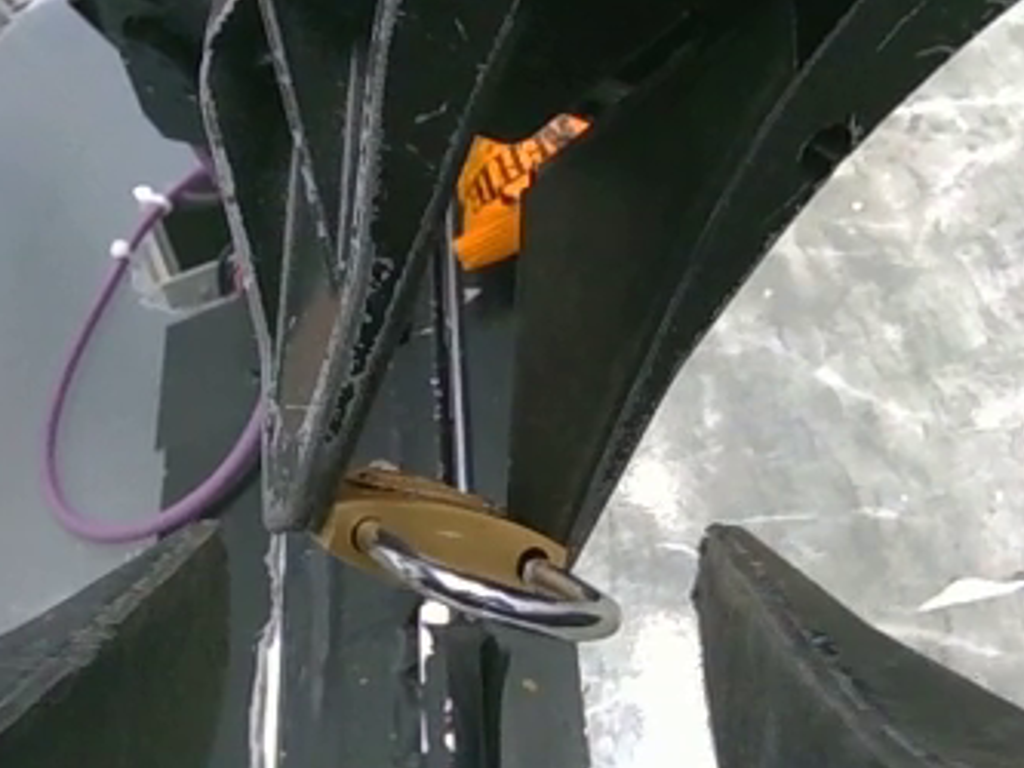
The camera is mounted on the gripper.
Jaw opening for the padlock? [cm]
1.5 centimeters.

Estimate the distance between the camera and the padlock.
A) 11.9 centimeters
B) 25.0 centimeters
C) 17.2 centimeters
C

